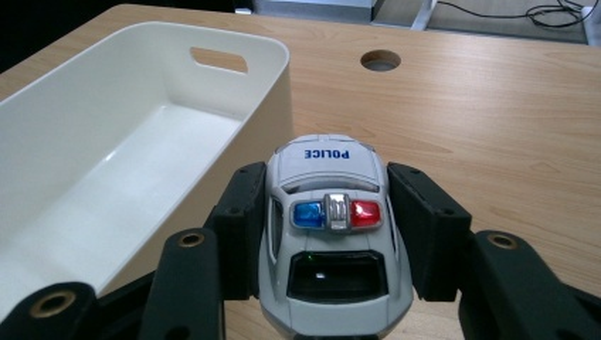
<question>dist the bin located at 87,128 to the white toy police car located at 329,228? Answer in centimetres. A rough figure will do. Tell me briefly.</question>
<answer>~32 centimeters</answer>
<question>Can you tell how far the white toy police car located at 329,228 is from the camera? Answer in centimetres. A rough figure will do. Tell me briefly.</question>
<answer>Somewhere near 8 centimeters.</answer>
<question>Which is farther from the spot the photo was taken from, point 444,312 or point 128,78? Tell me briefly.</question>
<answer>point 128,78</answer>
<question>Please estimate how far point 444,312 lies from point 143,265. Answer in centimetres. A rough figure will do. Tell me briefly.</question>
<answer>About 18 centimeters, straight-line.</answer>
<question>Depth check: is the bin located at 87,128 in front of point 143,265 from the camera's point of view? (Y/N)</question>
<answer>N</answer>
